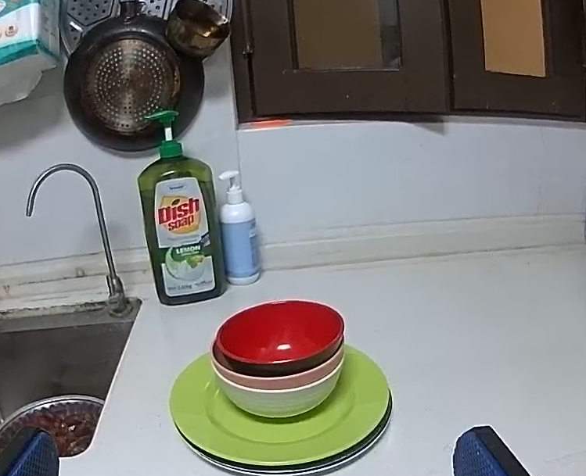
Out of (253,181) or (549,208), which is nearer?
(253,181)

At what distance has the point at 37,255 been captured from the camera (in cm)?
74.5

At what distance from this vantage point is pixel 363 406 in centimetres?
41.2

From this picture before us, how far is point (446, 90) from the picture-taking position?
2.327ft

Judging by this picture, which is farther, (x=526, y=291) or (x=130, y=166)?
(x=130, y=166)

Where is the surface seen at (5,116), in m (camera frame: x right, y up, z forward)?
(-0.462, 0.213, 0.667)

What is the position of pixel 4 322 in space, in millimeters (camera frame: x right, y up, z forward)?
(-473, -129, 678)

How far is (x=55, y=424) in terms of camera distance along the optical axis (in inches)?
23.35

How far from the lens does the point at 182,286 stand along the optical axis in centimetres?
67.2

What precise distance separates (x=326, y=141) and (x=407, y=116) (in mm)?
143

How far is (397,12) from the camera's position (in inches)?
27.08

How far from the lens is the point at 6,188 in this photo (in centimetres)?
70.3

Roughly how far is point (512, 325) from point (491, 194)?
1.045ft

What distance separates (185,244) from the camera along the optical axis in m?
0.655

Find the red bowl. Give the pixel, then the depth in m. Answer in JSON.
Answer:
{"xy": [281, 333], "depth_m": 0.458}

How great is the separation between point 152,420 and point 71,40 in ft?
1.881

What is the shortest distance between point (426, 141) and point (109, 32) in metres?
0.525

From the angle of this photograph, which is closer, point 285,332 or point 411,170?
point 285,332
